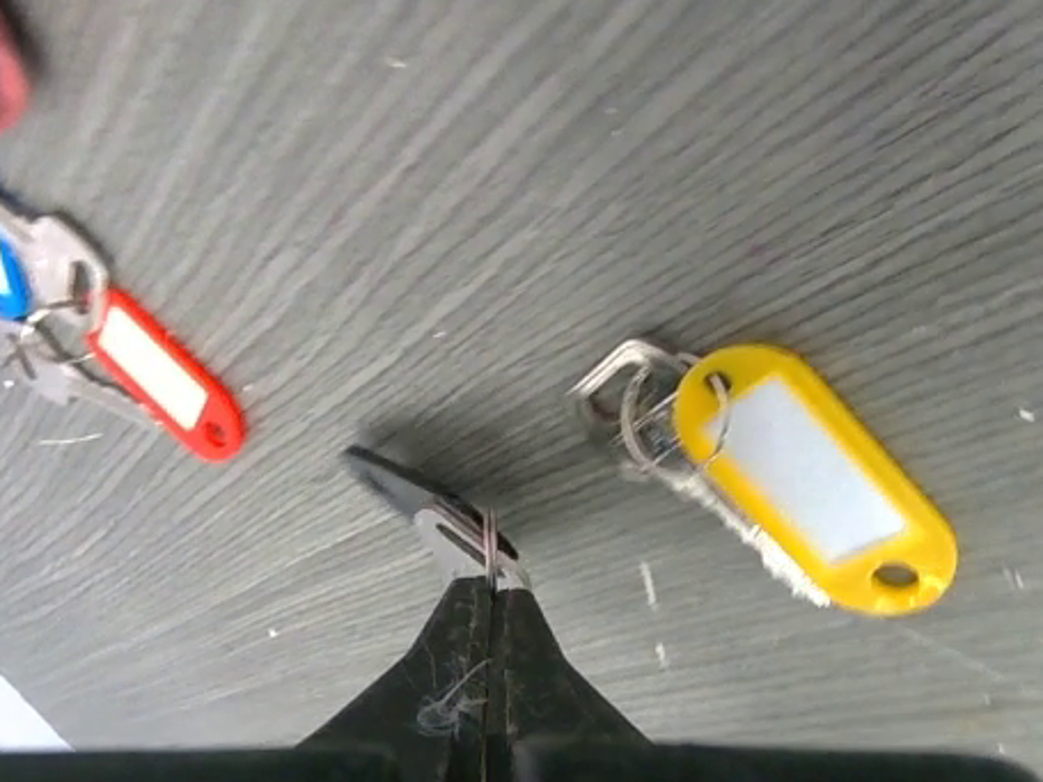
If a depth image from this camera shows near things brighter, would the red-tagged key at pixel (154, 368) appear darker than the yellow-tagged key at pixel (780, 448)?
Answer:
yes
If you stood behind the camera looking the way it points, which hand would be on the side of the red-tagged key at pixel (154, 368): left or right?
Answer:
left
Suppose the planner flips the frame vertically. Which side, right or left, holds the yellow-tagged key at pixel (780, 448)?
Answer:
right
If the two objects switched spots, which would shift left in the camera's view, the red-tagged key at pixel (154, 368) or the yellow-tagged key at pixel (780, 448)?
Answer:
the yellow-tagged key
Switching sharp focus from the yellow-tagged key at pixel (780, 448) to the red-tagged key at pixel (154, 368), should the focus distance move farther or nearer?
Answer:
farther
